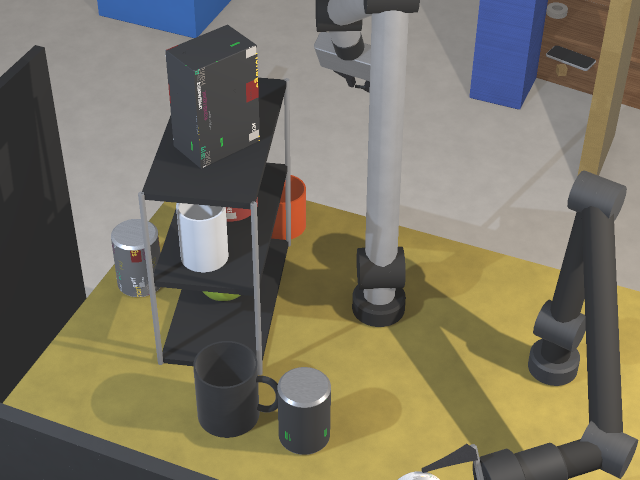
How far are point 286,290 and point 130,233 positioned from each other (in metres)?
0.268

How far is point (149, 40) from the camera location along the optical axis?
12.444 feet

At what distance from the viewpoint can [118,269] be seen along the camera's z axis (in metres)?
1.941

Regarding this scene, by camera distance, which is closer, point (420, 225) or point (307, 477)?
point (307, 477)

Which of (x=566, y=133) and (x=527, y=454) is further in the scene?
(x=566, y=133)

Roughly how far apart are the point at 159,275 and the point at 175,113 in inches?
9.55

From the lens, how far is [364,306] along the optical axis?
1909 mm

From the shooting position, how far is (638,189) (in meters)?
3.264

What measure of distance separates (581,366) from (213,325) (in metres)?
0.570

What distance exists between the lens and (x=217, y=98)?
1.630 metres

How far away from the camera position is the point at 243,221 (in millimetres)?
1848

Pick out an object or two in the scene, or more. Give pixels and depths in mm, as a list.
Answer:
- can [133, 256]: 1906 mm

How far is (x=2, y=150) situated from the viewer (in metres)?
2.153

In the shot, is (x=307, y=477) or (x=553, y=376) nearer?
(x=307, y=477)

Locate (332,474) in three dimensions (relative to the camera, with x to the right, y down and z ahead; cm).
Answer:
(1.7, 32.8, 170.9)

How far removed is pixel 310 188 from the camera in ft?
10.685

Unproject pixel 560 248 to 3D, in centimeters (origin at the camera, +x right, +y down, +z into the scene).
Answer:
(60.7, 2.1, 308.6)

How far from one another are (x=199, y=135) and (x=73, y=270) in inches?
37.93
